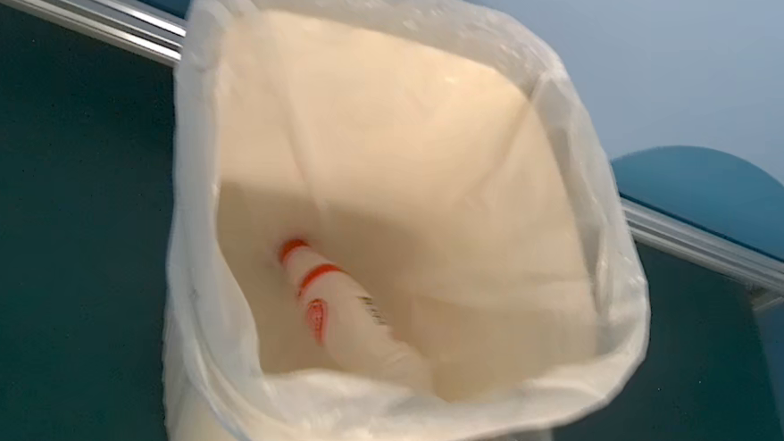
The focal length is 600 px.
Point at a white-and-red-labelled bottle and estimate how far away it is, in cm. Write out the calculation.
Location: (346, 321)
Opposite edges: (323, 347), (373, 303)
Size in the image = sqrt((373 - 323)**2 + (347 - 303)**2) = 67 px
Real size ~ 4.9 cm
Depth = focal length * real size / size in the image = 600 * 4.9 / 67 = 43.9 cm
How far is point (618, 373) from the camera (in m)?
0.325
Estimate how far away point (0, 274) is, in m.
0.440
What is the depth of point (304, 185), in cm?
45.9
